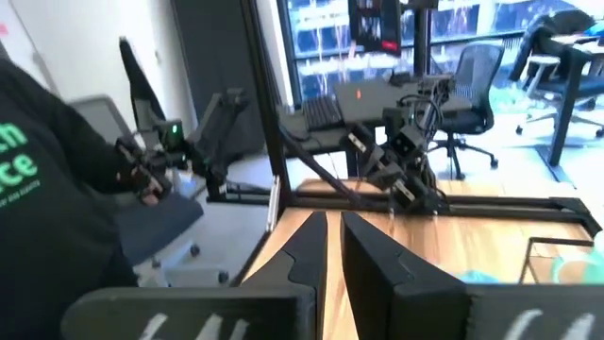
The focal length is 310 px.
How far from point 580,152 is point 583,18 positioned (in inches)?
44.48

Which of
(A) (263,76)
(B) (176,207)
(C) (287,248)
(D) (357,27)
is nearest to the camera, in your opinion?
(C) (287,248)

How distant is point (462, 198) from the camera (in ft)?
2.70

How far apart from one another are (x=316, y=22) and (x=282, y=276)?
357.7 centimetres

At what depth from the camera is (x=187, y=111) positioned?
11.073ft

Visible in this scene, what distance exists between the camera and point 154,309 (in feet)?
0.12

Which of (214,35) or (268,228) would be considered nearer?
(268,228)

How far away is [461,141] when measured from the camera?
2.82 m

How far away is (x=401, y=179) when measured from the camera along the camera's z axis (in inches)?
22.49

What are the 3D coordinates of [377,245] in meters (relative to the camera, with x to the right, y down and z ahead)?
(0.017, 0.019, 0.077)

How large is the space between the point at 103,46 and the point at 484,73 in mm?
3276

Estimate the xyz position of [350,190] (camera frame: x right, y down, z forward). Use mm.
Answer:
(116, 53, 857)

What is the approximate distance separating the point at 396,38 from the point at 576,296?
3.894 ft

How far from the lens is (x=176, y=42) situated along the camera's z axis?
3.19 metres

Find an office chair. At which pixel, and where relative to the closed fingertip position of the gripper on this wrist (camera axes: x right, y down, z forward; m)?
(472, 80), offset (1.423, -0.811, 2.574)

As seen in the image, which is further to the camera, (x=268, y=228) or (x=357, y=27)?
(x=357, y=27)

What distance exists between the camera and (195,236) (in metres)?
2.38

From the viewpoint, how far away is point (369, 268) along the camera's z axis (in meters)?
0.07
